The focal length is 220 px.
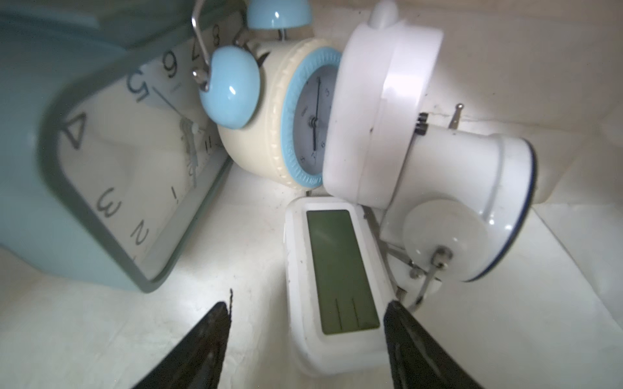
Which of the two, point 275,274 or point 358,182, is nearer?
point 358,182

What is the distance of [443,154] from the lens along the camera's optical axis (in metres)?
0.099

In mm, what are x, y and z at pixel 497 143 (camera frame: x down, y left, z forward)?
(-21, -85, 98)

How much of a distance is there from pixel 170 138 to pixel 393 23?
4.37 inches

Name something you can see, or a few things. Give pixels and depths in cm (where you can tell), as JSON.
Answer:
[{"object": "cream twin-bell alarm clock", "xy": [269, 134], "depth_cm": 11.0}, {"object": "white digital alarm clock", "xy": [337, 269]}, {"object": "square blue alarm clock", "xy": [101, 168], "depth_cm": 7.4}]

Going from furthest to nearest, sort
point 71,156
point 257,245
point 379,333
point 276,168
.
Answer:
point 257,245
point 276,168
point 379,333
point 71,156

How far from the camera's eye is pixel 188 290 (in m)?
0.116

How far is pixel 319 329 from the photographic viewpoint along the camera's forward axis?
0.093m

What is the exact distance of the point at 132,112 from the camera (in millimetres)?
83

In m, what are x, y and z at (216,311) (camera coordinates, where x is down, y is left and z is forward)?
(0.044, 0.036, 0.086)

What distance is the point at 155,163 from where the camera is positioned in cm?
10.0

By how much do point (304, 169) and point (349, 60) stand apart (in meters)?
0.058

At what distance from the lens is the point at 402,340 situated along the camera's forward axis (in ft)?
0.263

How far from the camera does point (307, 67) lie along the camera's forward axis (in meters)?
0.108

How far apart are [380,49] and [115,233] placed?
0.404ft

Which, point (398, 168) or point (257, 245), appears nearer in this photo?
point (398, 168)

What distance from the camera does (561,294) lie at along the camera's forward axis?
0.445 ft

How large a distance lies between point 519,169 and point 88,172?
0.158 m
